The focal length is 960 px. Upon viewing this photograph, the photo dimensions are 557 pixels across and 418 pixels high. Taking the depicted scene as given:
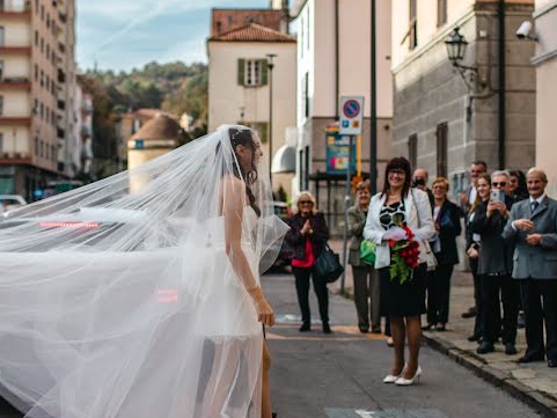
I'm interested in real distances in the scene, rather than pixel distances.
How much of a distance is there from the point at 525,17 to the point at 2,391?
16.2m

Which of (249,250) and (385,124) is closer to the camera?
(249,250)

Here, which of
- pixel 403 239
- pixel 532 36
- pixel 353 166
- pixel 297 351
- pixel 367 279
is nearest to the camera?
pixel 403 239

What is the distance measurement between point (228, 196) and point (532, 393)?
3829 mm

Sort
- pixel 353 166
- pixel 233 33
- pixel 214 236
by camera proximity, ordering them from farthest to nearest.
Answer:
pixel 233 33, pixel 353 166, pixel 214 236

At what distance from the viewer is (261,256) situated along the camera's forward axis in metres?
6.25

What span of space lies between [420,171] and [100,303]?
7200mm

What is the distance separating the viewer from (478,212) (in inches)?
422

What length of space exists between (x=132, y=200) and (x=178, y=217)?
20.9 inches

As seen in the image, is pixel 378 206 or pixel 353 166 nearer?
pixel 378 206

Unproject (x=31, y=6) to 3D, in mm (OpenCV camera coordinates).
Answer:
(-19939, -16372, 76187)

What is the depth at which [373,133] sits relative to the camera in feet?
69.8

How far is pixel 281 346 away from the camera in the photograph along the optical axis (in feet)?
37.0

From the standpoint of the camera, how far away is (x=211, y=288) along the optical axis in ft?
18.7

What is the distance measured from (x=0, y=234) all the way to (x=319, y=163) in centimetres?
3760

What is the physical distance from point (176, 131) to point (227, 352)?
7452 centimetres

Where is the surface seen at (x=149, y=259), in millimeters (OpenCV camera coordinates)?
(-811, 321, 6053)

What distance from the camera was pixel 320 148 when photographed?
44329 mm

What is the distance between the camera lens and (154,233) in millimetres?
6217

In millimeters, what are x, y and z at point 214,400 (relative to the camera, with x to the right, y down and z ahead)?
(-367, 1093, 5556)

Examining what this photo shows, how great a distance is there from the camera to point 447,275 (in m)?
12.4

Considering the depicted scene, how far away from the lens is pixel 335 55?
145 ft

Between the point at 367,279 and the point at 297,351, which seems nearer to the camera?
the point at 297,351
